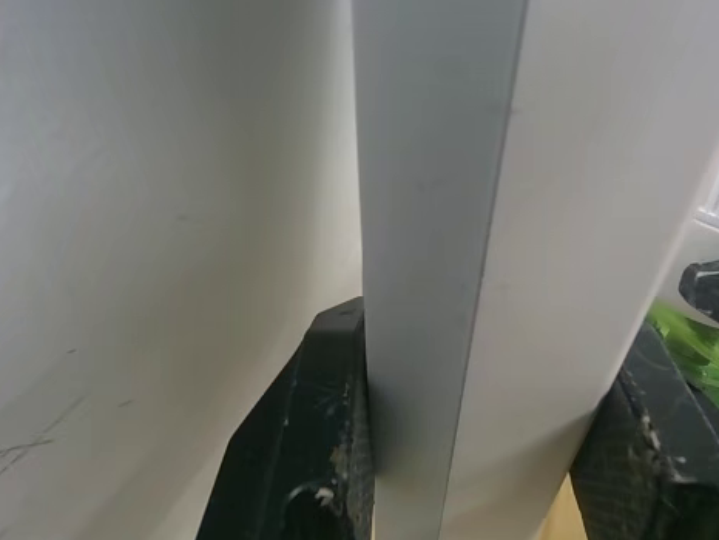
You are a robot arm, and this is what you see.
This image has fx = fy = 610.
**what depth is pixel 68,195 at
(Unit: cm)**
7.3cm.

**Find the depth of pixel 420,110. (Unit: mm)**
50mm.

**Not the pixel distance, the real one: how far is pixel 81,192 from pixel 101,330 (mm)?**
22mm.

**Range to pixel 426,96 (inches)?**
2.0in.

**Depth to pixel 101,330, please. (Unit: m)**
0.087m.

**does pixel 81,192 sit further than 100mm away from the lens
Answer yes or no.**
No.

